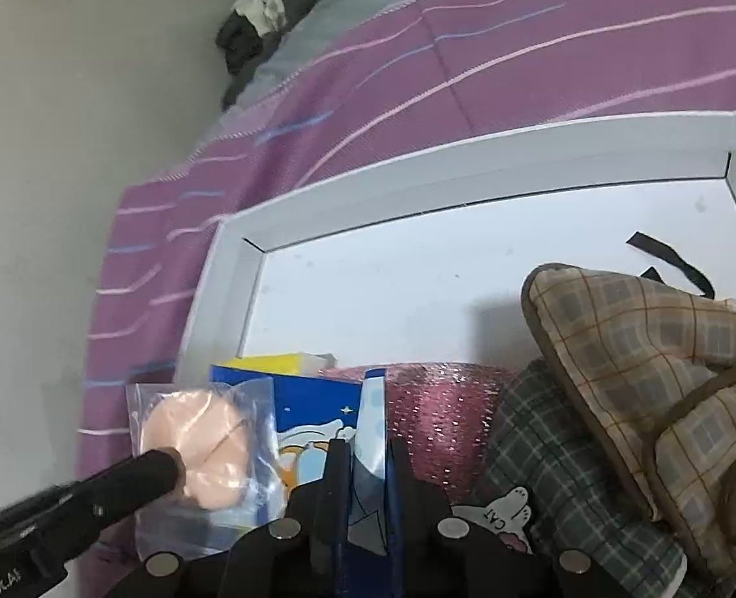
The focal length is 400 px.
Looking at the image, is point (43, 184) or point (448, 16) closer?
point (448, 16)

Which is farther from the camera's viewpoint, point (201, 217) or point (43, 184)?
point (43, 184)

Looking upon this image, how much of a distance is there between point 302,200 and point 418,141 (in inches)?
2.57

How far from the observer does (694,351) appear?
0.074 m

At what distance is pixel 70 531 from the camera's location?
0.082 m

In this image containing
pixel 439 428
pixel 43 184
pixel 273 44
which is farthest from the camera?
pixel 273 44

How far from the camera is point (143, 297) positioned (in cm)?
27.6

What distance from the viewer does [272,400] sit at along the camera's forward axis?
0.157 m

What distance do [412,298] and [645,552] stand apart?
136mm

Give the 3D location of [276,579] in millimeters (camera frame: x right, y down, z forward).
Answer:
(-17, 52, 60)

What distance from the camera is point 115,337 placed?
0.280m

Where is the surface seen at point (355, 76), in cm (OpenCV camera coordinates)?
(-0.7, -14.4, 22.9)

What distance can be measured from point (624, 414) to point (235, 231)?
215 millimetres

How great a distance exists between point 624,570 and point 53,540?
15.2 centimetres

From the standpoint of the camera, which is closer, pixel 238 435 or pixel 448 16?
pixel 238 435

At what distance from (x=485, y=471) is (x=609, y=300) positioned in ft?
0.190

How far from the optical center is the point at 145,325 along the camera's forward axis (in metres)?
0.252

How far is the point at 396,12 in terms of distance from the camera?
235 mm

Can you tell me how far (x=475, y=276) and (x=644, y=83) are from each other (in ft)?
0.420

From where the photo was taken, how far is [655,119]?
11.2 cm

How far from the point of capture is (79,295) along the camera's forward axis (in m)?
0.399

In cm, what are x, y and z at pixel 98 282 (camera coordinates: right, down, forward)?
(-25.2, -2.3, 31.5)

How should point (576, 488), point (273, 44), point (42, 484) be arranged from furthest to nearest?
point (273, 44) > point (42, 484) > point (576, 488)
